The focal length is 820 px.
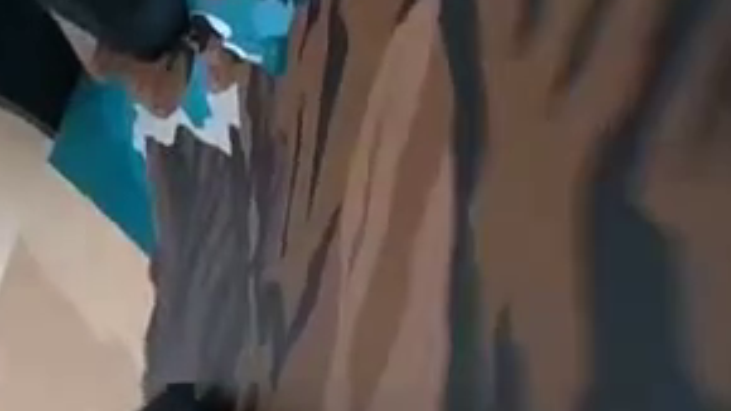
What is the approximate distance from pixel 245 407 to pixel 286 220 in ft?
0.085

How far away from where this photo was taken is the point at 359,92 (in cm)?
11.1

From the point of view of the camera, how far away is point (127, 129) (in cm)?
13.4

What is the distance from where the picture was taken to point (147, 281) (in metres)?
0.139

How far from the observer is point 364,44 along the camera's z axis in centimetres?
11.3

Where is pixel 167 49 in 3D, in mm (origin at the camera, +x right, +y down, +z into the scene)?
(-31, -24, 125)

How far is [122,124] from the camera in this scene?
0.134 metres

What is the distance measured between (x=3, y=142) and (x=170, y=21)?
2.74 inches

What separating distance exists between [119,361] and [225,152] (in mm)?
46

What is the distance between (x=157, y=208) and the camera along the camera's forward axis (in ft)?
0.435

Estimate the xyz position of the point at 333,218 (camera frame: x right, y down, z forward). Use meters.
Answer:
(-0.004, 0.002, 0.107)

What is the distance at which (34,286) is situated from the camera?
156mm

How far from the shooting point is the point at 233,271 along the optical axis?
4.64 inches

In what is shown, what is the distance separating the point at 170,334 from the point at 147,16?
0.049 metres

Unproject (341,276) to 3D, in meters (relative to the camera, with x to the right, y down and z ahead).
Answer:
(-0.003, 0.009, 0.104)

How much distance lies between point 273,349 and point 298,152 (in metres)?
0.027

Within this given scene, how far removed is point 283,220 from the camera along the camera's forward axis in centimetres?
11.3
